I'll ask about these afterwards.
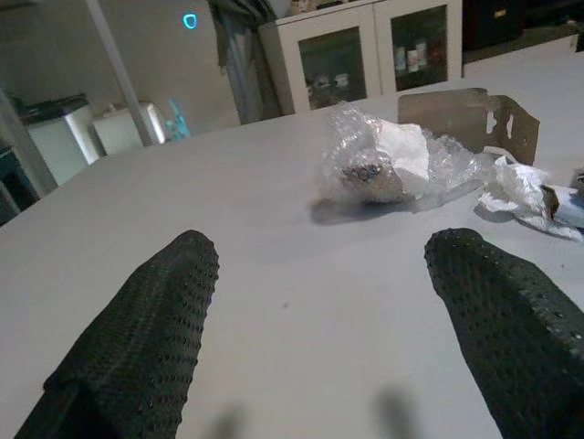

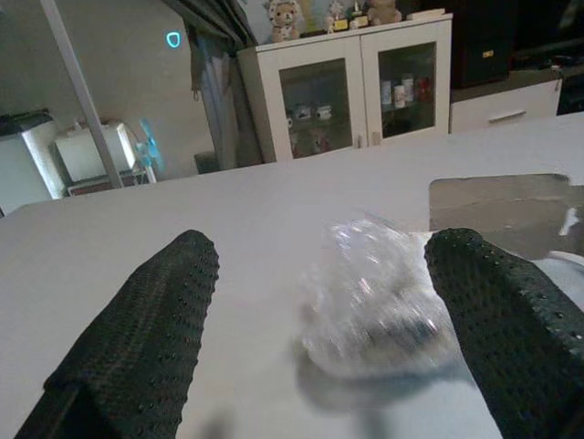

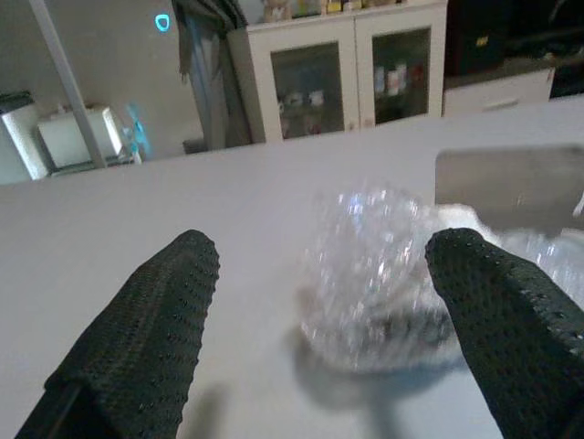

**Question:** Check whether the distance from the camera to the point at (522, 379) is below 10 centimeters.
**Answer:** Yes

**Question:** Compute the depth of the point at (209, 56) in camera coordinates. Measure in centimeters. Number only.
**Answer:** 133.0

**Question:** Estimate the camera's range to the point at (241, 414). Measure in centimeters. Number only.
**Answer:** 16.2

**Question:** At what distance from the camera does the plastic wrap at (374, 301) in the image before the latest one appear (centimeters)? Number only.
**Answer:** 15.5

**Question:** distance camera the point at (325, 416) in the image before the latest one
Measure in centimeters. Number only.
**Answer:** 17.7

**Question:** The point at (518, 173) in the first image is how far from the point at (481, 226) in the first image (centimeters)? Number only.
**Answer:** 4.6

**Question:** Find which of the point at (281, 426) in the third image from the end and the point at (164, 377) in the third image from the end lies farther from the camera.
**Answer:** point at (281, 426) in the third image from the end

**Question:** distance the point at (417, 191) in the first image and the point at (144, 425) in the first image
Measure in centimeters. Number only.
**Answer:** 25.6

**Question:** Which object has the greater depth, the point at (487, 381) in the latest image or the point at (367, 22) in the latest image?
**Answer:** point at (367, 22) in the latest image

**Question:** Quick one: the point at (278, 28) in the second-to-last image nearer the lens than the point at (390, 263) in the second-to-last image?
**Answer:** No

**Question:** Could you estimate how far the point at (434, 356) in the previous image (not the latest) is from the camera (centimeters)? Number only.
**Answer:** 15.5

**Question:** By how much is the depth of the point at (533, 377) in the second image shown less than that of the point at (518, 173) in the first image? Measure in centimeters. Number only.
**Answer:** 19.8

